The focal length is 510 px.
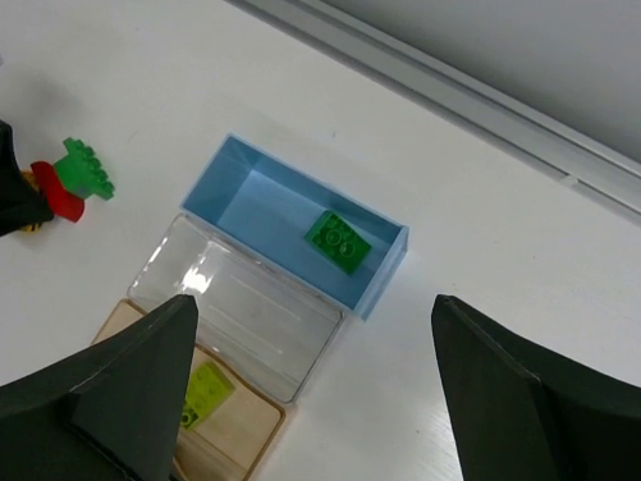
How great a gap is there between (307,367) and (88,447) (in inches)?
13.97

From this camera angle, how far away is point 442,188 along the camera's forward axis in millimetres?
445

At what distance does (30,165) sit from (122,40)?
0.167 m

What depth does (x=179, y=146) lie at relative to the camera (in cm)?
49.8

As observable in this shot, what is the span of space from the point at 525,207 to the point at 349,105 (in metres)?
0.186

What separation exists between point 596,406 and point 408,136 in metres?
0.416

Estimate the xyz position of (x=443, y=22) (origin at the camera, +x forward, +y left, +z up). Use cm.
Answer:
(45.8, -11.3, 20.1)

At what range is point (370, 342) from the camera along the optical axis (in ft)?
1.387

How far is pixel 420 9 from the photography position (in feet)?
1.516

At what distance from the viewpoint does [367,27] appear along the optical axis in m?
0.515

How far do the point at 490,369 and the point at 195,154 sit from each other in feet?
1.434

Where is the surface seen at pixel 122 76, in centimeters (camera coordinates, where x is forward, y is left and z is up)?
(53.1, 21.1, 17.5)

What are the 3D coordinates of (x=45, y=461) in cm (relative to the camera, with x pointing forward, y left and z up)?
(6.7, 3.7, -3.0)

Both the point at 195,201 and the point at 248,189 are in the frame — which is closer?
the point at 195,201

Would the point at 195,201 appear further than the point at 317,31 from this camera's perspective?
No

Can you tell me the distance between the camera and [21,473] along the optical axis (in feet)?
0.202

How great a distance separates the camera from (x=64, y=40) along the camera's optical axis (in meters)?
0.556

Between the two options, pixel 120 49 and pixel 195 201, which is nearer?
pixel 195 201

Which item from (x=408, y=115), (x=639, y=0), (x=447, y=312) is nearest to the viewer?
(x=447, y=312)

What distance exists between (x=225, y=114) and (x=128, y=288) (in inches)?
7.62

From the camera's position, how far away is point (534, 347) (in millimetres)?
101

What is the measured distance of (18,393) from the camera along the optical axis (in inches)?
3.09

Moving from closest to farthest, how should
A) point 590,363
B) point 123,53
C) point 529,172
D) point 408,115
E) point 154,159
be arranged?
point 590,363 → point 529,172 → point 408,115 → point 154,159 → point 123,53
